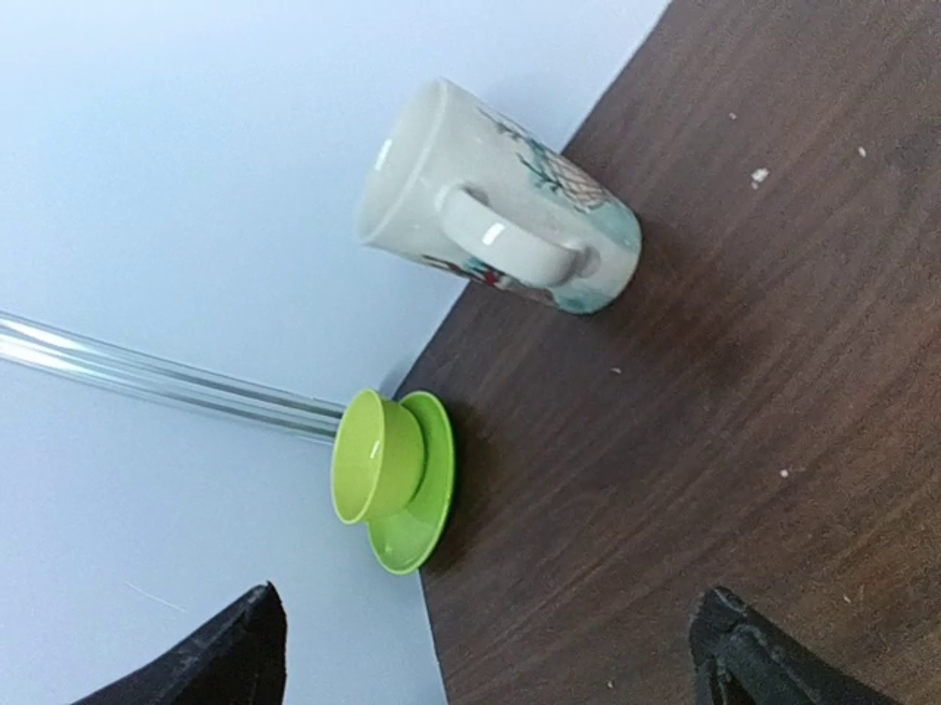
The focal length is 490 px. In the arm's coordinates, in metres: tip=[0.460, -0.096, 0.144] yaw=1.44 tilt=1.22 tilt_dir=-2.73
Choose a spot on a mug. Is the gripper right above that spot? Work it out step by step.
Mug: at (468, 197)
Spot straight below the gripper: (760, 598)
Error right in the image ≈ -0.018 m
Error up in the image ≈ 0.143 m
Image right, in the arm's axes = (cos(yaw), sin(yaw)) = (cos(1.44), sin(1.44)) = (0.130, 0.991)
Image up, in the arm's axes = (-sin(yaw), cos(yaw)) = (-0.991, 0.130)
Move = error right * image right + error up * image up = -0.018 * (0.130, 0.991) + 0.143 * (-0.991, 0.130) = (-0.144, 0.001) m
Target = tip + move = (0.460, -0.096) + (-0.144, 0.001) = (0.316, -0.095) m
Distance to move = sqrt((-0.144)^2 + 0.001^2) = 0.144 m
Lined up (within 0.02 m)? 0.144 >= 0.02, so no
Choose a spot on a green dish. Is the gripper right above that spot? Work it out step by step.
Green dish: at (403, 536)
Spot straight below the gripper: (760, 598)
Error right in the image ≈ -0.280 m
Error up in the image ≈ 0.067 m
Image right, in the arm's axes = (cos(yaw), sin(yaw)) = (cos(1.44), sin(1.44)) = (0.130, 0.991)
Image up, in the arm's axes = (-sin(yaw), cos(yaw)) = (-0.991, 0.130)
Move = error right * image right + error up * image up = -0.280 * (0.130, 0.991) + 0.067 * (-0.991, 0.130) = (-0.103, -0.269) m
Target = tip + move = (0.460, -0.096) + (-0.103, -0.269) = (0.357, -0.365) m
Distance to move = sqrt((-0.103)^2 + (-0.269)^2) = 0.288 m
Lined up (within 0.02 m)? 0.288 >= 0.02, so no
